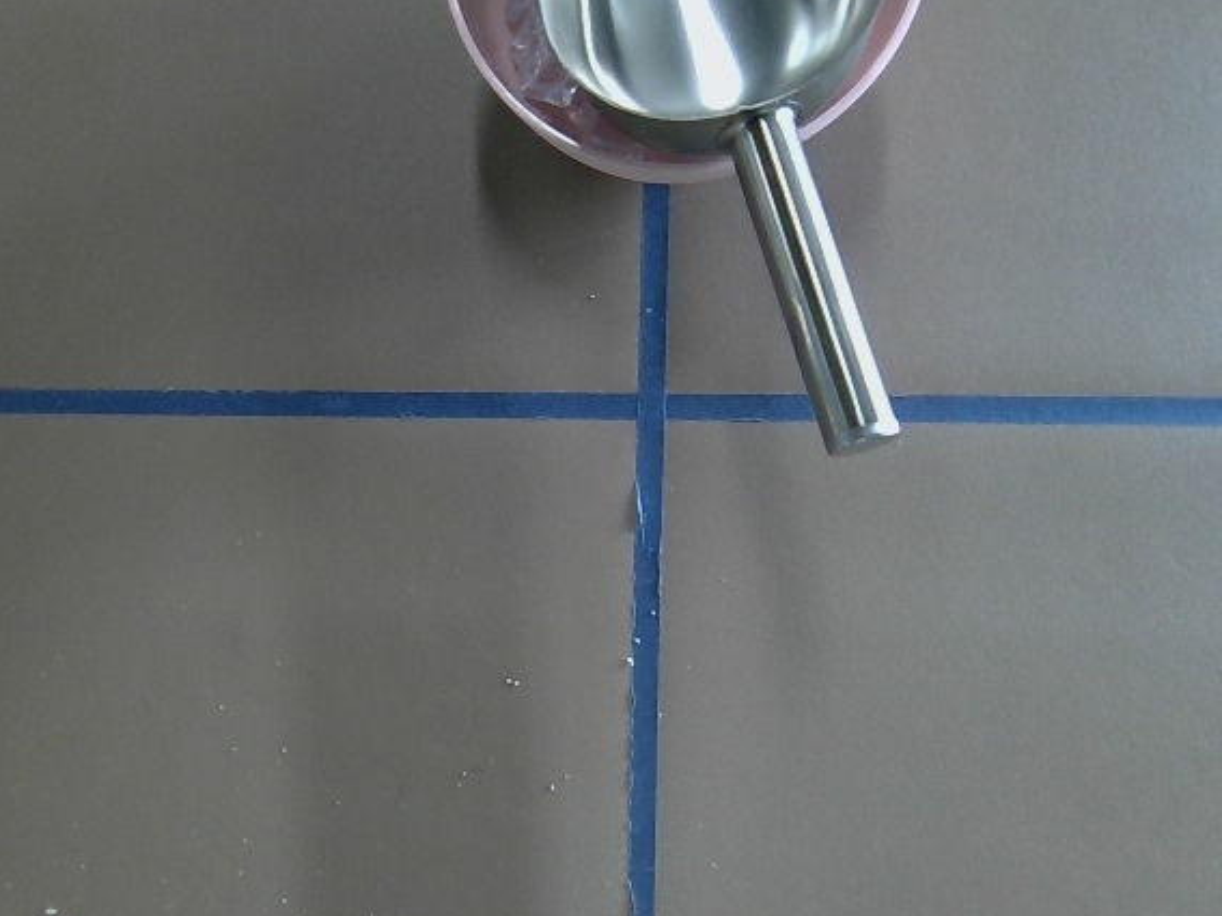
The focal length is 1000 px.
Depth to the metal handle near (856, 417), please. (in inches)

Around 10 inches

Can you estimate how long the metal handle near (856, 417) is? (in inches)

Around 4 inches

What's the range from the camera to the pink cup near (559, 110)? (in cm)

Around 33 centimeters

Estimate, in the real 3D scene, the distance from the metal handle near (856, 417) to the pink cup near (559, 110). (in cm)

Around 15 centimeters

